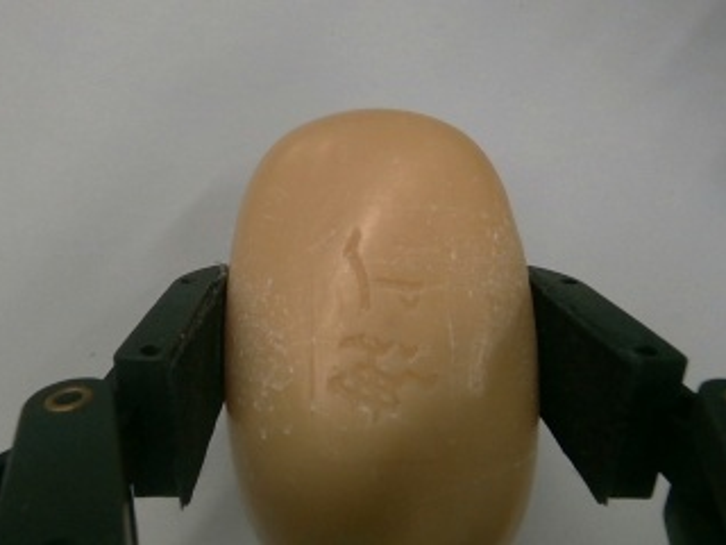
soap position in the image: [382, 330]
